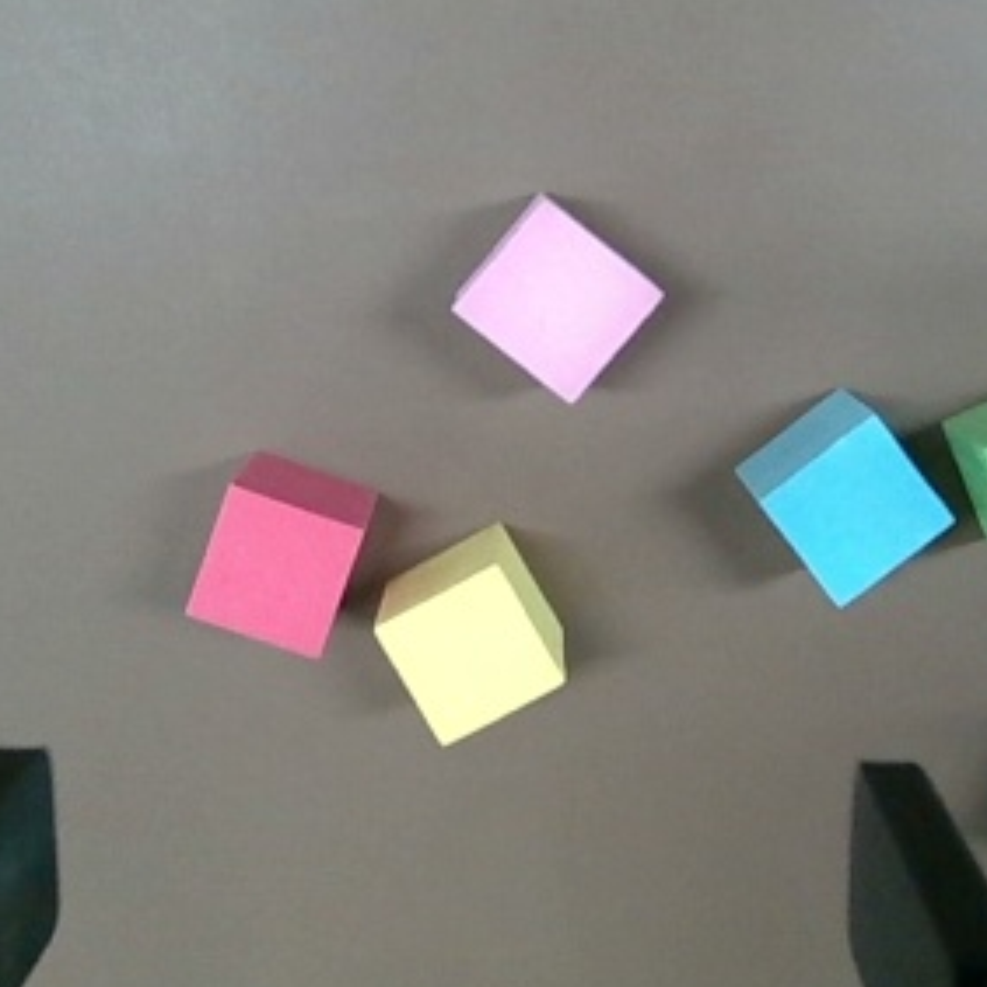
If the goal is to get the blue block at pixel (834, 481) farther from the photo's vertical midline, should I tap its right or left side?
left
To get the blue block at pixel (834, 481) centred in the shot as soon as possible, should the camera turn left or right?
right
